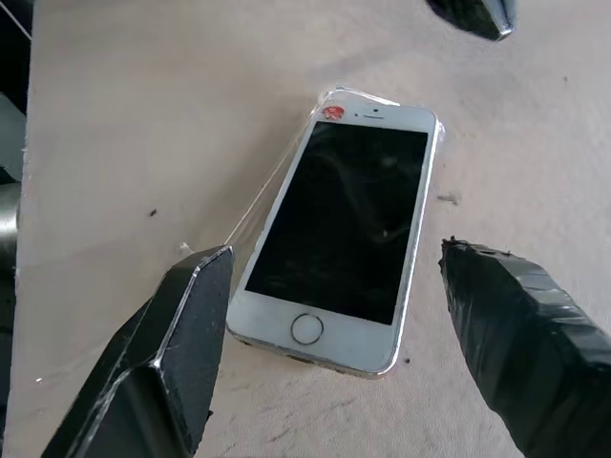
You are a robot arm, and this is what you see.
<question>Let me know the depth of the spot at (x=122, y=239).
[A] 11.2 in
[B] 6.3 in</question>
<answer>[B] 6.3 in</answer>
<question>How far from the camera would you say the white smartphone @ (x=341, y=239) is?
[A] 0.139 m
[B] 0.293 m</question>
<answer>[A] 0.139 m</answer>
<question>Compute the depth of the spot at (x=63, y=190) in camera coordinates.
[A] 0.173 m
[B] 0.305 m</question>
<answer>[A] 0.173 m</answer>
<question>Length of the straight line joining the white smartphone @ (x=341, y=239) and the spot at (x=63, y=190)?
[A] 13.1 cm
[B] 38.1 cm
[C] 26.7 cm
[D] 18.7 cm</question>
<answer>[A] 13.1 cm</answer>
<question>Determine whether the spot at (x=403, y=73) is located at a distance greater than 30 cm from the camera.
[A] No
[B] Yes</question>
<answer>[A] No</answer>
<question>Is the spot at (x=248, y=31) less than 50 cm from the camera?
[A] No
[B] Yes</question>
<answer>[B] Yes</answer>
